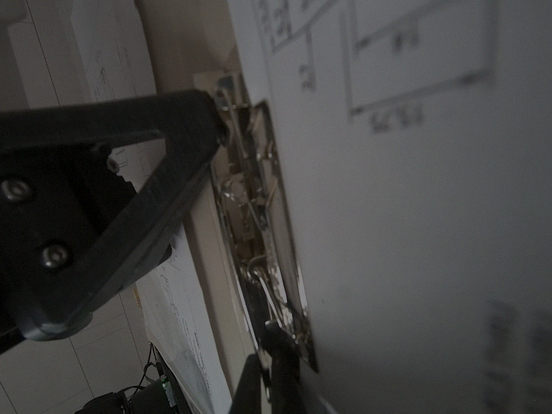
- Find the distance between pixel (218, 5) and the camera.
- 6.9 centimeters.
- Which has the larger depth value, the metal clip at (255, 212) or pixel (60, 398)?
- Pixel (60, 398).
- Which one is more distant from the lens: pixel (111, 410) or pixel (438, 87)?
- Pixel (111, 410).
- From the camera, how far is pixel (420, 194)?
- 4.0 centimeters.
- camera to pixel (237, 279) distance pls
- 9.2 centimeters.
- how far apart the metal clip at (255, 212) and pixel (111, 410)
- 49.6 centimeters.
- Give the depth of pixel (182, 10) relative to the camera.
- 8.6 centimeters.
